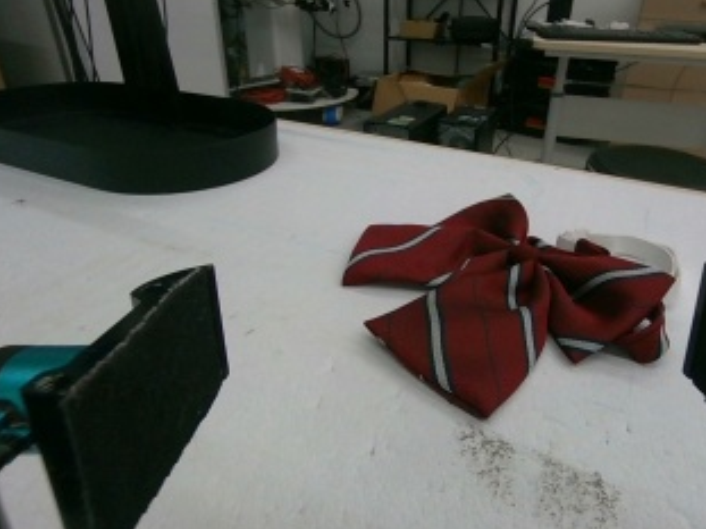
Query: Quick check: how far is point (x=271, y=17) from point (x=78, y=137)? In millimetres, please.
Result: Around 2752 mm, point to point.
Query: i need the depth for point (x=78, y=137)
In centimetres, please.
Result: Around 46.4 cm.
